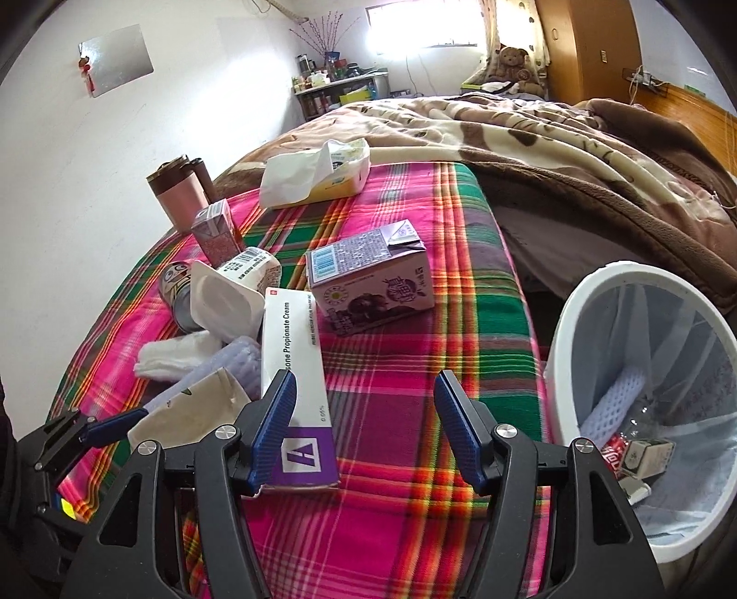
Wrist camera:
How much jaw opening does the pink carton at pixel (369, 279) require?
Approx. 0.068 metres

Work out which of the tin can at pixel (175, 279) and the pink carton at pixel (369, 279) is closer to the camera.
The pink carton

